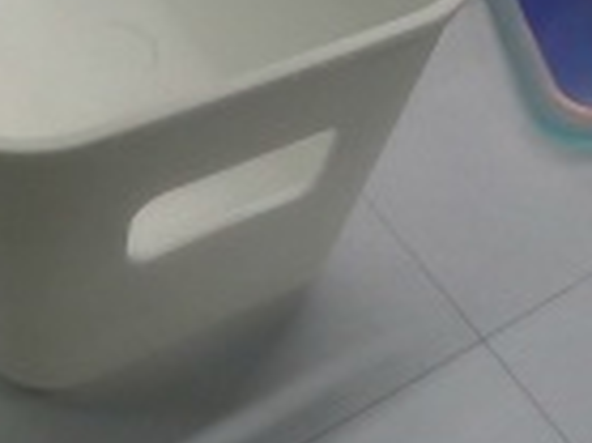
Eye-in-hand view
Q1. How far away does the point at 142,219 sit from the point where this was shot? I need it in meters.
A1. 0.229 m

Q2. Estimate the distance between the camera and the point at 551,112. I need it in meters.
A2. 0.273 m

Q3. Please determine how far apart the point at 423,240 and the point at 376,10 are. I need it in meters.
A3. 0.074 m

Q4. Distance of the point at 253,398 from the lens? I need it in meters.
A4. 0.207 m

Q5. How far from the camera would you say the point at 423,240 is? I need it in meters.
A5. 0.240 m

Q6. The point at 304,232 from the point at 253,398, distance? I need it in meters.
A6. 0.041 m

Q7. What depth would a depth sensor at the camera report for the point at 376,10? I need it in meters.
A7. 0.184 m

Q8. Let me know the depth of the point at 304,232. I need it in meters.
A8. 0.194 m

